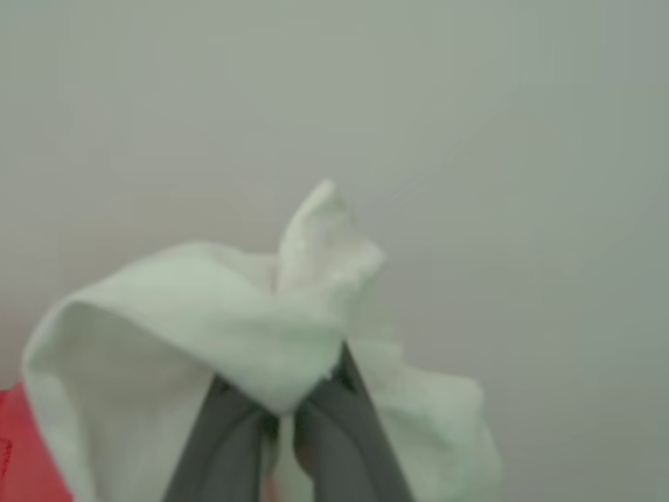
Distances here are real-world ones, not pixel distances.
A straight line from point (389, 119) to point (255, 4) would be 7.1 cm long.
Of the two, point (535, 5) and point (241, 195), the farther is point (241, 195).
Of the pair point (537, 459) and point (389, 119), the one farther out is point (537, 459).
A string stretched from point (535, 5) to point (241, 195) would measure 14.0 cm.
